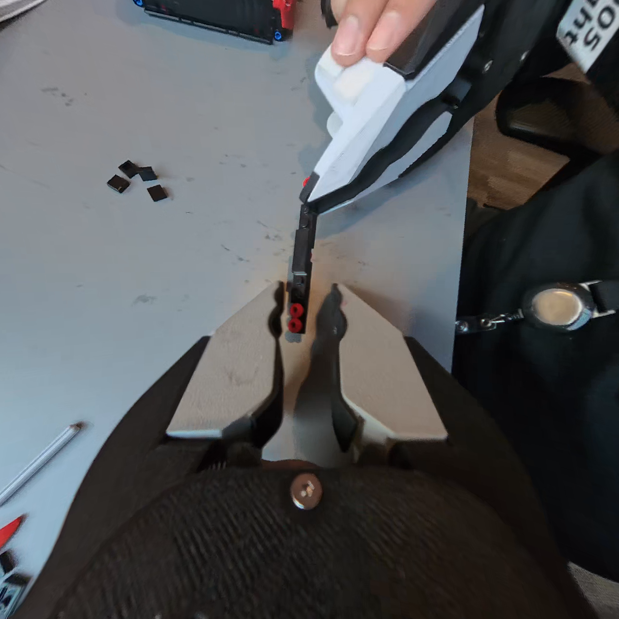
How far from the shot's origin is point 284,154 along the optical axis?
0.18 meters

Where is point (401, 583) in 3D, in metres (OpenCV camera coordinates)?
(0.014, 0.042, 0.040)

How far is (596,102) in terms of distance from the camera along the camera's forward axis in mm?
298

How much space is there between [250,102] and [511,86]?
0.929 feet

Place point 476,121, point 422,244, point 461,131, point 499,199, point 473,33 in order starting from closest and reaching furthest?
point 473,33 < point 422,244 < point 461,131 < point 499,199 < point 476,121

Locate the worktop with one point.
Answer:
[167, 251]

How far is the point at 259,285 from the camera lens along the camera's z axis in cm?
15.4

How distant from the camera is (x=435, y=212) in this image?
0.627ft

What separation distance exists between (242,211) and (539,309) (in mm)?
199

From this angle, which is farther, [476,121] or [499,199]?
[476,121]

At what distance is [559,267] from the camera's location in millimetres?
179

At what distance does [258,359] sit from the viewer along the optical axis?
0.277 feet

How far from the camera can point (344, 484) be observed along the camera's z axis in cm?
5.1

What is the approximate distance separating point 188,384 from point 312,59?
0.834 ft

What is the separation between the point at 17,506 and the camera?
0.11 meters

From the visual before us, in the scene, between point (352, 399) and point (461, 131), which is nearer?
point (352, 399)

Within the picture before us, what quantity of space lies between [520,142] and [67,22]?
172.1cm

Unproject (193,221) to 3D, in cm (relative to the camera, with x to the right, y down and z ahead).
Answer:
(-6.9, -5.2, 15.5)
